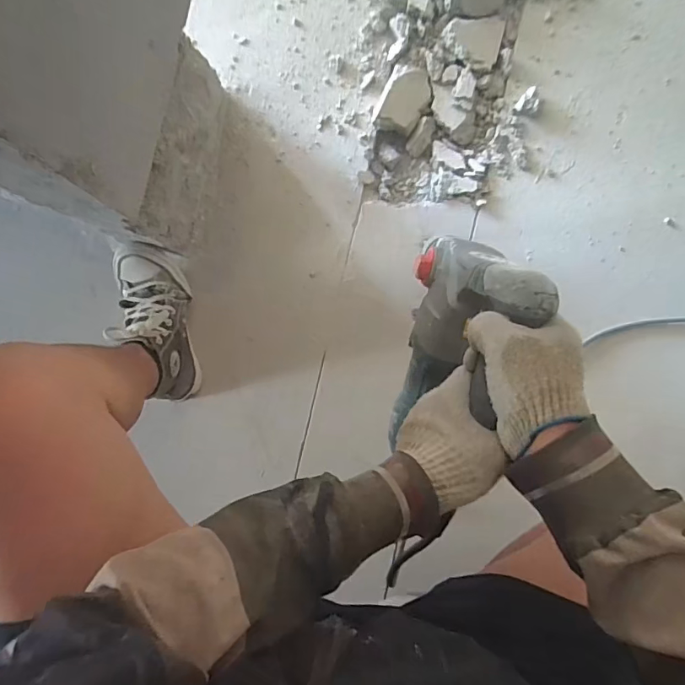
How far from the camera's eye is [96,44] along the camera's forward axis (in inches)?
17.61

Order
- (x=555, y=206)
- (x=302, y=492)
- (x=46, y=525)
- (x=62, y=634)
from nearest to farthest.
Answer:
1. (x=62, y=634)
2. (x=46, y=525)
3. (x=302, y=492)
4. (x=555, y=206)

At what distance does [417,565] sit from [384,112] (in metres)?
0.730

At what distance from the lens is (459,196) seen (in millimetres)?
772

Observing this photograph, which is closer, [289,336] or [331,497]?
[331,497]

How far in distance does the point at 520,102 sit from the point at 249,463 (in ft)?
2.434

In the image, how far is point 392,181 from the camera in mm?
796

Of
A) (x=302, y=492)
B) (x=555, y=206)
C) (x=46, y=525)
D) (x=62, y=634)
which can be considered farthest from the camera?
(x=555, y=206)

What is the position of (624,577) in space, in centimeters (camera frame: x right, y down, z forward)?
(17.1, 14.2, 28.4)

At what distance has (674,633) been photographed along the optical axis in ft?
0.853

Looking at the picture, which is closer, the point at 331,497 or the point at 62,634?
the point at 62,634

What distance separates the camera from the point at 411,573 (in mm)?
759

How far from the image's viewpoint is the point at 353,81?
80.1 centimetres

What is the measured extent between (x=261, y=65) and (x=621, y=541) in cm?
85.3

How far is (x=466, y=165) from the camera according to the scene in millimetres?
779

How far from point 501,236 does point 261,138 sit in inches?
17.17

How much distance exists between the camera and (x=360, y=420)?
756 millimetres

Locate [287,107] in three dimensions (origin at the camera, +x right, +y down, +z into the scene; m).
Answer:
(-0.095, -0.402, 0.804)

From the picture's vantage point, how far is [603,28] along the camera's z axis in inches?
31.29

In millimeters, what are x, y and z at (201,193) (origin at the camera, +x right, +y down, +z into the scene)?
(-233, -245, 773)

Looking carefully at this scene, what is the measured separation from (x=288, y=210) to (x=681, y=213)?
641 mm

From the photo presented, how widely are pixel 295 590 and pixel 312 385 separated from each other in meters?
0.467

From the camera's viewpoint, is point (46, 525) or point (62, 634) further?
point (46, 525)
